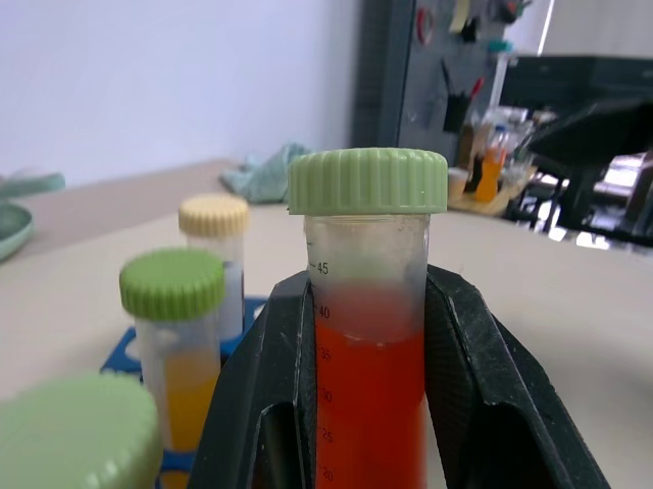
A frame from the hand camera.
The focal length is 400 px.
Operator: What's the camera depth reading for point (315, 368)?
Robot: around 0.081 metres
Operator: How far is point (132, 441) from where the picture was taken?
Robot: around 0.076 metres
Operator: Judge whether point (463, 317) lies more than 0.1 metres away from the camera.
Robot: no
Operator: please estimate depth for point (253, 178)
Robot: around 0.590 metres
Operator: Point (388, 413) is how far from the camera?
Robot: around 0.083 metres
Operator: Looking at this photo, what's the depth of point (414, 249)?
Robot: around 0.080 metres
